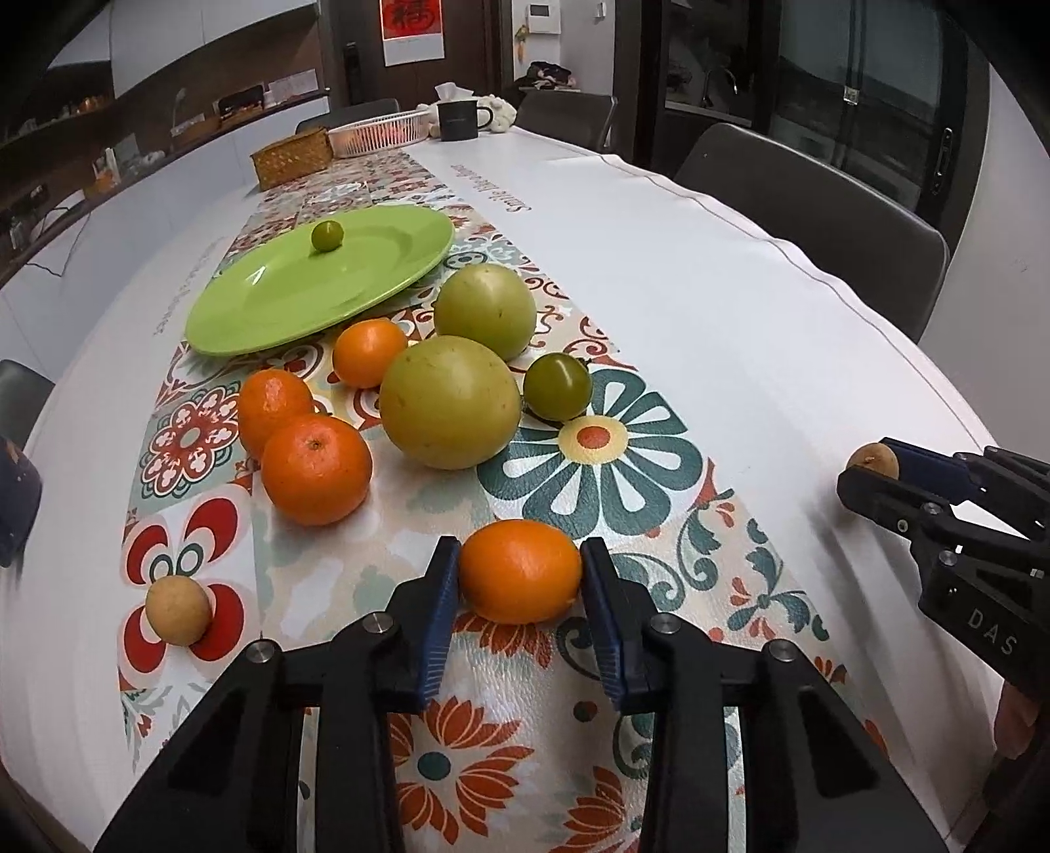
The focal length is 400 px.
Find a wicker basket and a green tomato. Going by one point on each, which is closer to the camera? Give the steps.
Wicker basket: pixel (293, 158), depth ≈ 57.1 cm
Green tomato: pixel (558, 386), depth ≈ 15.6 cm
Compare the depths: 15.6 < 57.1
Closer: green tomato
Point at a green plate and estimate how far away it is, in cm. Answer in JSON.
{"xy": [276, 296], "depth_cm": 24.9}
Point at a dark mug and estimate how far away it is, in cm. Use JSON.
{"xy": [458, 120], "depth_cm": 63.3}
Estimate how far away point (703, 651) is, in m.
0.07
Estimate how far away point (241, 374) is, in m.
0.20
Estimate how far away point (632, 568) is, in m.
0.13
